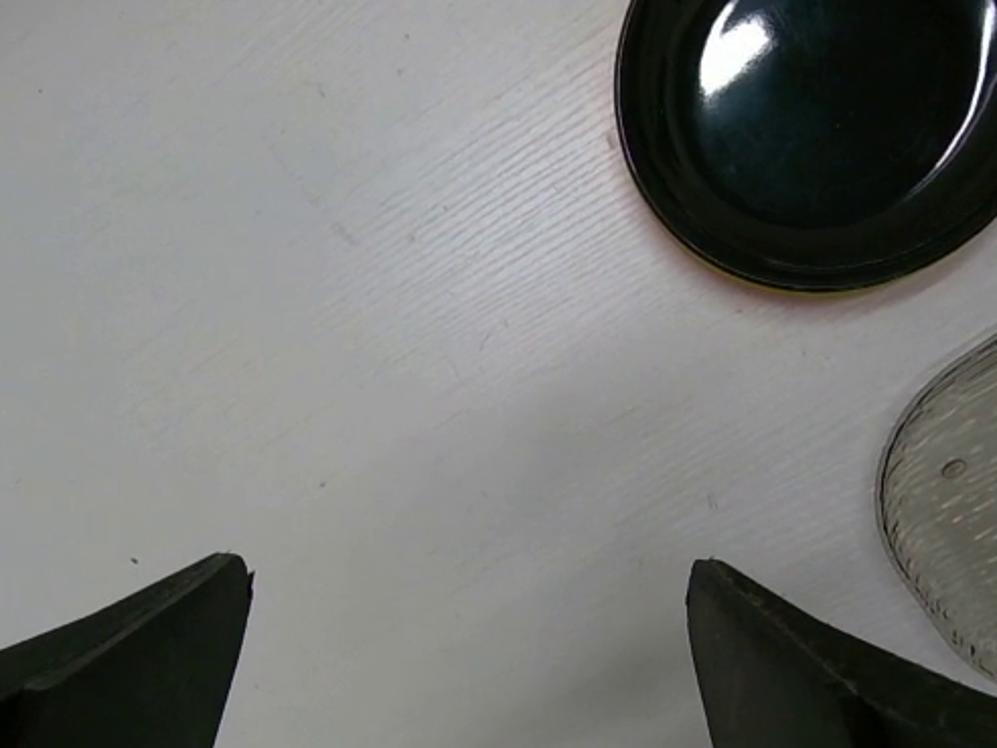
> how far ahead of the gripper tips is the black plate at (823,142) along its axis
About 199 mm
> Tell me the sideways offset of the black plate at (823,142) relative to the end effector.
125 mm right
